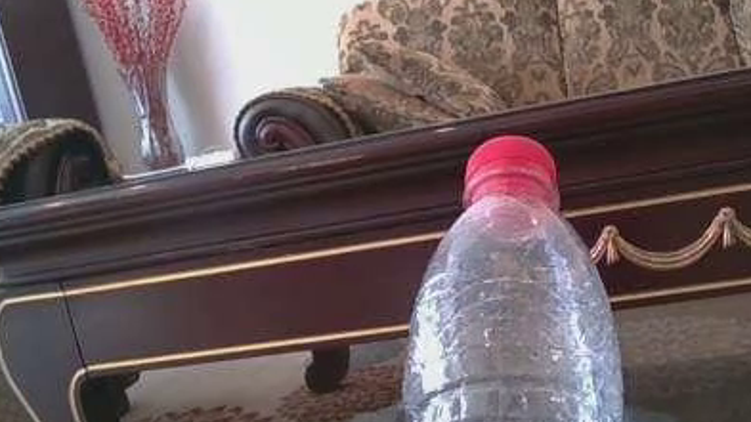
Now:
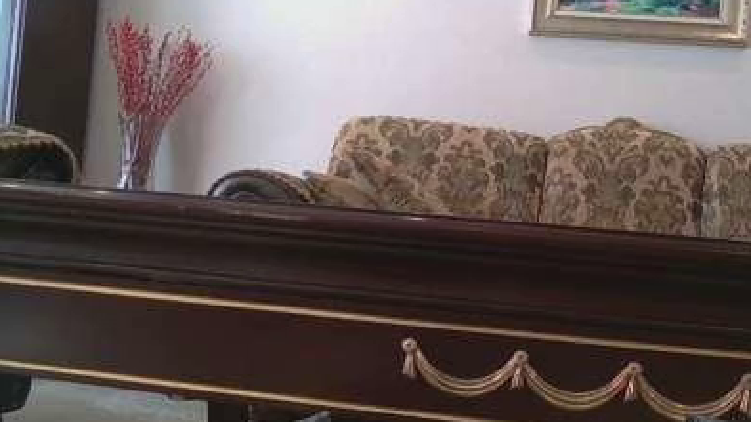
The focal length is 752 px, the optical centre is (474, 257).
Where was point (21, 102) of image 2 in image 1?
[23, 87]
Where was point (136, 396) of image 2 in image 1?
hidden
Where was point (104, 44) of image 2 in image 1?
[78, 4]
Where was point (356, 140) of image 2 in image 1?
[358, 29]
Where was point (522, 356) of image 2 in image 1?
[611, 230]
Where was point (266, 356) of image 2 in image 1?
[361, 294]
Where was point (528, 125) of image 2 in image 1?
out of view
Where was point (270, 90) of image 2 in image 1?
[255, 1]
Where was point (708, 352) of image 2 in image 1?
out of view
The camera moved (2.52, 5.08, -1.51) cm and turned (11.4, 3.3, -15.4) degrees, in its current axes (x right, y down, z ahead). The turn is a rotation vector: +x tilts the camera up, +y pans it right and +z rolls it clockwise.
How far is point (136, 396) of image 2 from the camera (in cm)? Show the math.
Same point in image 1: hidden, so can't triangulate
Depth by eye: about 208.0 cm
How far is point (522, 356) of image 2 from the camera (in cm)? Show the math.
Same point in image 1: (611, 230)
Lens distortion: small
Corrected for the turn = (611, 230) rotated by (-11.4, -3.3, 15.4) degrees = (551, 411)
Parallax in y = 411 - 356 = 55 px
Pixels from centre = 411 - 257 = 154 px
Depth = (focal length * move down - pixels from centre * move ahead) / parallax = (752 * 5.08 - 154 * (-1.51)) / 55 = (3820.16 - (-232.54)) / 55 = 4052.7 / 55 = 73.7 cm
